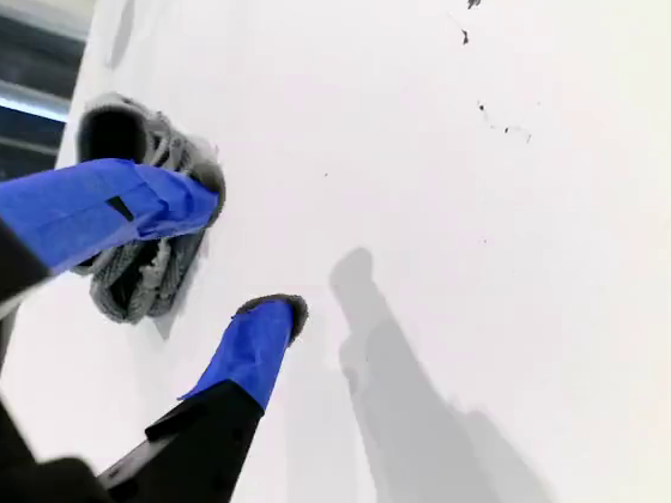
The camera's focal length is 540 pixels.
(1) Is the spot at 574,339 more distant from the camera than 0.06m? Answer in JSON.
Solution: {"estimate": true}
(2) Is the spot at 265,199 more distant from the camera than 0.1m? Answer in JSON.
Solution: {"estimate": true}
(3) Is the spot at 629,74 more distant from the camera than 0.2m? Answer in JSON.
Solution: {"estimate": false}
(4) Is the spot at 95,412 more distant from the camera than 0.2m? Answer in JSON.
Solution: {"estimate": true}
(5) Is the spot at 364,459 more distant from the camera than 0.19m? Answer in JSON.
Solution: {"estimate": false}
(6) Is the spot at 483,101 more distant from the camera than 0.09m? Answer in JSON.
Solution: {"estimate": true}
